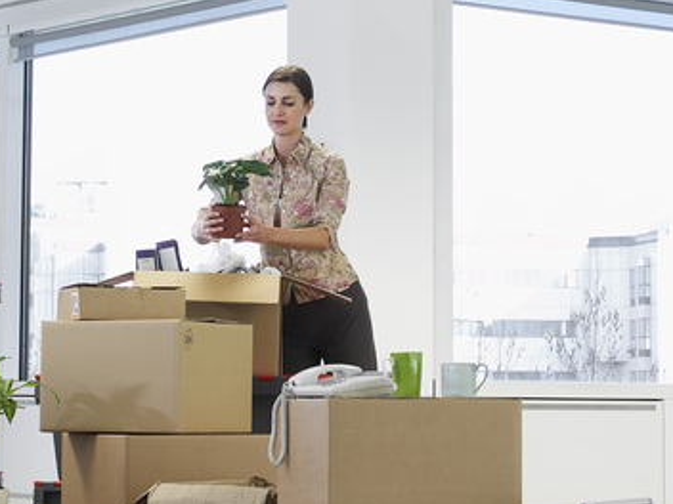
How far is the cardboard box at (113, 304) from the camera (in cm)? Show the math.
Endpoints: (57, 302), (186, 302)
Physical size: about 36.3 cm
Apparent size = 186 - 57 = 129 px
Focal length: about 1920 px
Depth = focal length * physical size / apparent size = 1920 * 36.3 / 129 = 540.3 cm
